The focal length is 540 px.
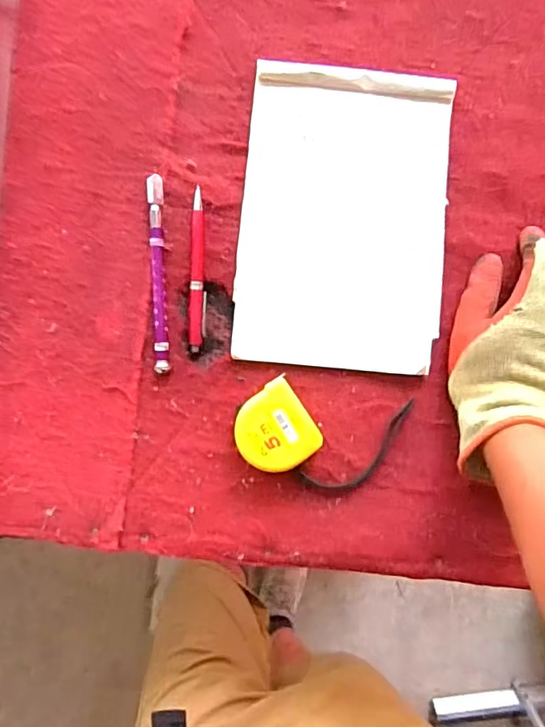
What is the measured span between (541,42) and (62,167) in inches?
17.71

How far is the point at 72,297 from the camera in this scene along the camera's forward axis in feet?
1.542

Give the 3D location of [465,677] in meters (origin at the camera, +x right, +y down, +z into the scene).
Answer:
(0.496, 0.806, 1.374)

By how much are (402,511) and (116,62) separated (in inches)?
18.61

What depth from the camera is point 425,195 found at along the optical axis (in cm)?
48.7

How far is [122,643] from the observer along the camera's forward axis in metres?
1.390

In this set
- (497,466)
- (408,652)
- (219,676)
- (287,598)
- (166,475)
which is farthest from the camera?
(408,652)

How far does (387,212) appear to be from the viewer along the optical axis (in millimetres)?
485

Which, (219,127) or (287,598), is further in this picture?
(287,598)

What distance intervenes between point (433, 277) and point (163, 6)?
339 millimetres

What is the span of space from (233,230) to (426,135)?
0.637 feet

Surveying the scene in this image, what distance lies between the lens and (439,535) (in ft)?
1.597

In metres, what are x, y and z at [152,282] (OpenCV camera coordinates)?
(-0.103, -0.070, 0.461)

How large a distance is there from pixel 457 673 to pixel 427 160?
4.483 ft

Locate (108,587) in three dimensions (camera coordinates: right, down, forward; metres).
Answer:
(-0.425, 0.581, 1.387)

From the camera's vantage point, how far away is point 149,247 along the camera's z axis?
0.463 m

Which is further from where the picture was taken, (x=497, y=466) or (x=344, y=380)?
(x=344, y=380)

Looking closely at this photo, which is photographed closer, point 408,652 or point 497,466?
point 497,466

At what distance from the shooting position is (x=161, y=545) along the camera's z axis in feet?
1.541

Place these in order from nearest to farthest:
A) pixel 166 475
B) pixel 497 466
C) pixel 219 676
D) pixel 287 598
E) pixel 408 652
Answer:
1. pixel 497 466
2. pixel 166 475
3. pixel 219 676
4. pixel 287 598
5. pixel 408 652

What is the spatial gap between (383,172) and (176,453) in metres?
0.313

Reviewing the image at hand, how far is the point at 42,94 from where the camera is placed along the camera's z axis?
1.534 ft

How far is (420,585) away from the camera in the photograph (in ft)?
4.483
